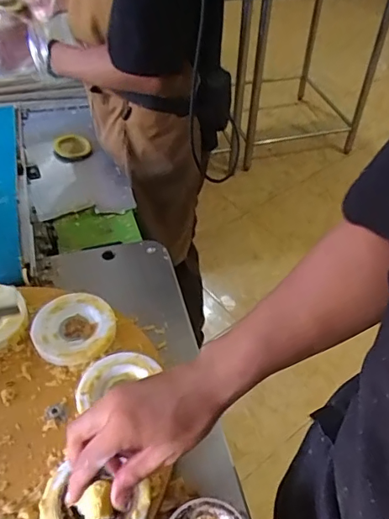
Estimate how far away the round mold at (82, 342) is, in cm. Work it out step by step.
Endpoints: (29, 330), (116, 330)
Actual size ≈ 10.9 cm
Size in the image = 116 - 29 = 87 px
Focal length ≈ 480 px
Distance = focal length * actual size / size in the image = 480 * 10.9 / 87 = 60.1 cm
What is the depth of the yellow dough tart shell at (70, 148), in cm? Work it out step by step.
Endpoints: (52, 148), (92, 148)
Actual size ≈ 8.1 cm
Size in the image = 92 - 52 = 40 px
Distance = focal length * actual size / size in the image = 480 * 8.1 / 40 = 97.2 cm
